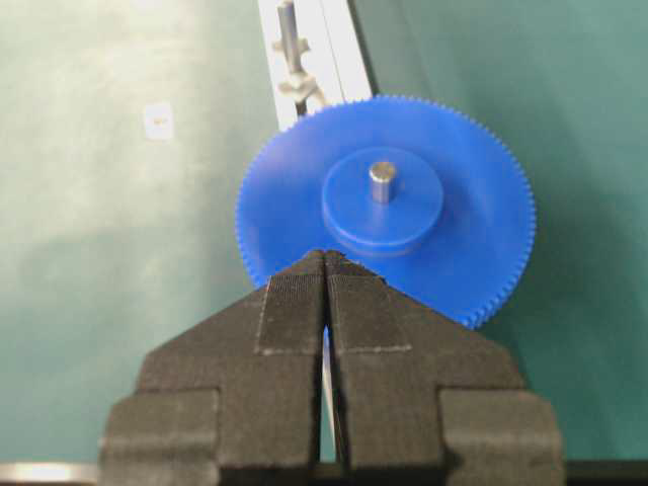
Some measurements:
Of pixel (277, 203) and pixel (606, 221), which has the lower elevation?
Pixel (606, 221).
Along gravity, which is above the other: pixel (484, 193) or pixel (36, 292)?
Pixel (484, 193).
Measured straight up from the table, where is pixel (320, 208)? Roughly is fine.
5 centimetres.
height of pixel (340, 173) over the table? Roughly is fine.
6 centimetres.
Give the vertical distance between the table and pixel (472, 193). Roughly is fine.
5 centimetres.
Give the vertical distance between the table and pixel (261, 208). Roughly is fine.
5 centimetres.
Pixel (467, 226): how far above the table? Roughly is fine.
5 centimetres.
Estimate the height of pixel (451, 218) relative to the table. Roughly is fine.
5 centimetres.
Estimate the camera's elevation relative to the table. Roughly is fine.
32 centimetres.
